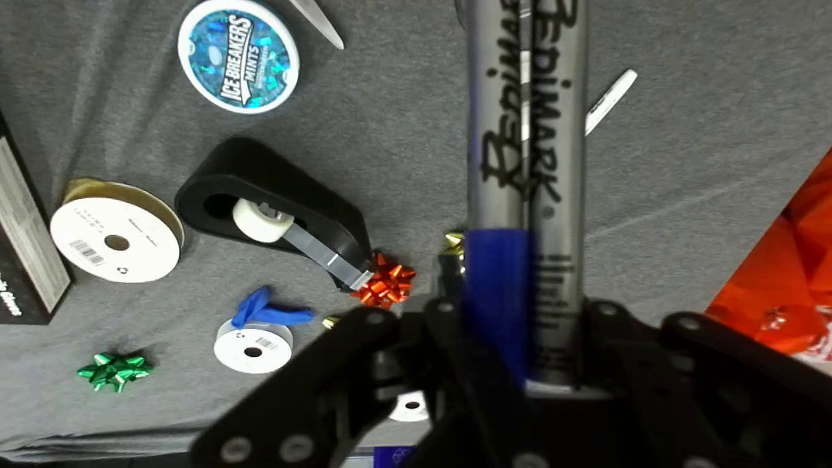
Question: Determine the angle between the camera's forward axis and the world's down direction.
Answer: roughly 42°

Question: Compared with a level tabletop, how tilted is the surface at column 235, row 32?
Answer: roughly 1°

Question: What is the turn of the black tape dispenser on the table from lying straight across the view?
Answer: roughly 38°

